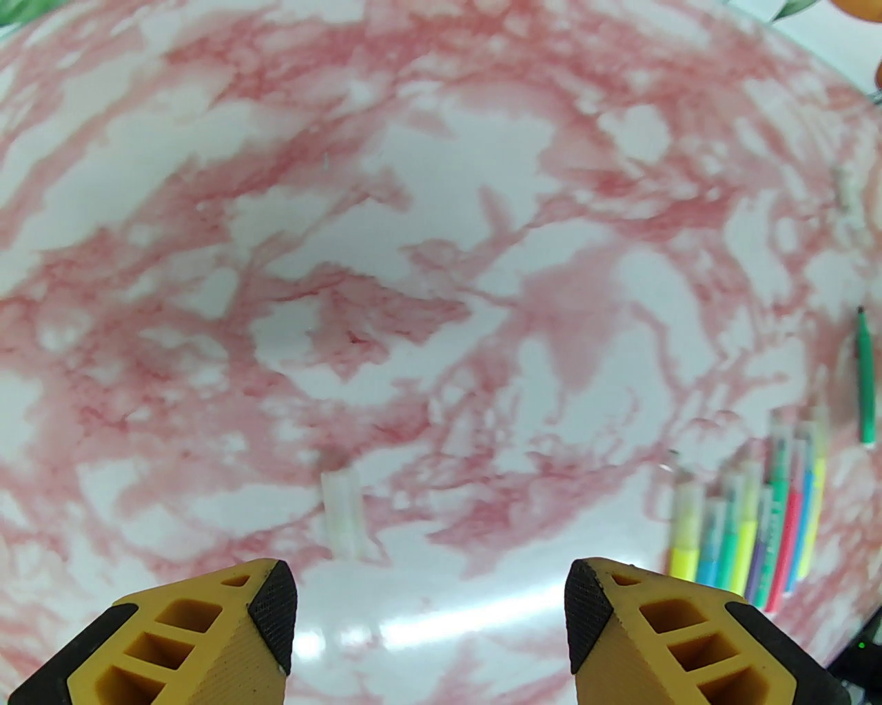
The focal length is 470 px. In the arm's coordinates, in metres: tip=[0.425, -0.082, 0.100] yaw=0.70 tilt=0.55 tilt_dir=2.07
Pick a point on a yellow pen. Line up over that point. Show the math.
Yellow pen: at (690, 493)
Spot straight below the gripper: (375, 480)
Error right in the image: about 0.162 m
Error up in the image: about -0.020 m
Image right, in the arm's axes = (cos(yaw), sin(yaw)) = (cos(0.70), sin(0.70)) = (0.765, 0.644)
Image up, in the arm's axes = (-sin(yaw), cos(yaw)) = (-0.644, 0.765)
Move = error right * image right + error up * image up = 0.162 * (0.765, 0.644) + (-0.020) * (-0.644, 0.765) = (0.137, 0.089) m
Target = tip + move = (0.425, -0.082) + (0.137, 0.089) = (0.562, 0.007) m
Length of the move = sqrt(0.137^2 + 0.089^2) = 0.163 m
Lined up to begin with (within 0.02 m)? 0.163 >= 0.02, so no
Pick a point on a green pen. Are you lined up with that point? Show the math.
Green pen: at (779, 483)
Spot straight below the gripper: (375, 480)
Error right in the image: about 0.244 m
Error up in the image: about -0.028 m
Image right, in the arm's axes = (cos(yaw), sin(yaw)) = (cos(0.70), sin(0.70)) = (0.765, 0.644)
Image up, in the arm's axes = (-sin(yaw), cos(yaw)) = (-0.644, 0.765)
Move = error right * image right + error up * image up = 0.244 * (0.765, 0.644) + (-0.028) * (-0.644, 0.765) = (0.205, 0.136) m
Target = tip + move = (0.425, -0.082) + (0.205, 0.136) = (0.630, 0.054) m
Length of the move = sqrt(0.205^2 + 0.136^2) = 0.246 m
Lined up (within 0.02 m)? 0.246 >= 0.02, so no
